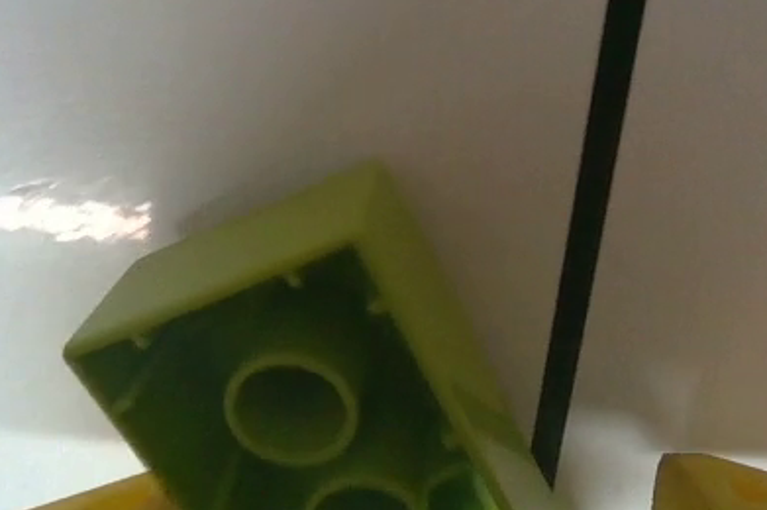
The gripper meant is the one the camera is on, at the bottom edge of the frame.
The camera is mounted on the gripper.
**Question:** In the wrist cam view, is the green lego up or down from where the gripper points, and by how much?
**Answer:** up: 3.0 centimeters

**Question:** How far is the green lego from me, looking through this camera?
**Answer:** around 6.8 centimeters

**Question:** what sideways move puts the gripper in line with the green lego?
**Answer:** left: 1.4 centimeters

